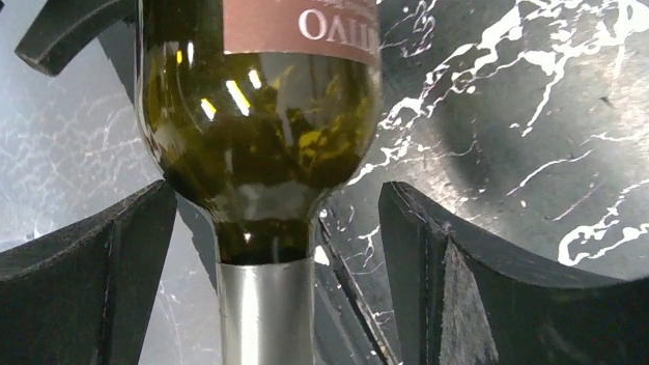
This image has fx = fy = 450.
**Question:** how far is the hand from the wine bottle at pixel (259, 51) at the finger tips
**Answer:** Looks like 5.9 centimeters.

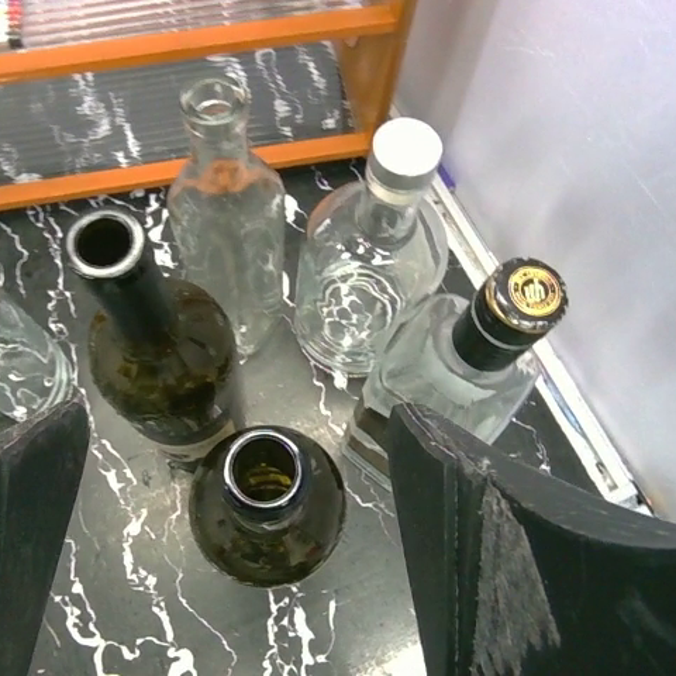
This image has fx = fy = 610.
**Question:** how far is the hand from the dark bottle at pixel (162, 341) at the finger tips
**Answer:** Looks like 12.3 centimeters.

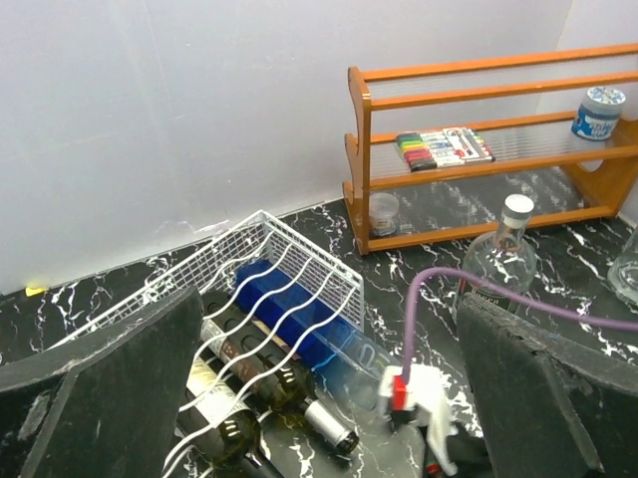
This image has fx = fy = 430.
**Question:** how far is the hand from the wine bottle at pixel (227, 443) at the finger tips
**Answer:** Looks like 41.9 centimeters.

